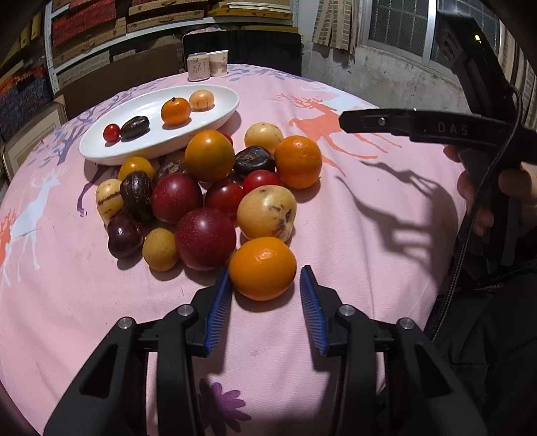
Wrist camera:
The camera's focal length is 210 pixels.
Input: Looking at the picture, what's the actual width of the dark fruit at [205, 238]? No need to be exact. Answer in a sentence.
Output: Measured across, the dark fruit at [205, 238] comes to 0.04 m.
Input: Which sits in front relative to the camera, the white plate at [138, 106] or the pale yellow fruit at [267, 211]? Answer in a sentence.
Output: When the white plate at [138, 106] and the pale yellow fruit at [267, 211] are compared by distance to the camera, the closer is the pale yellow fruit.
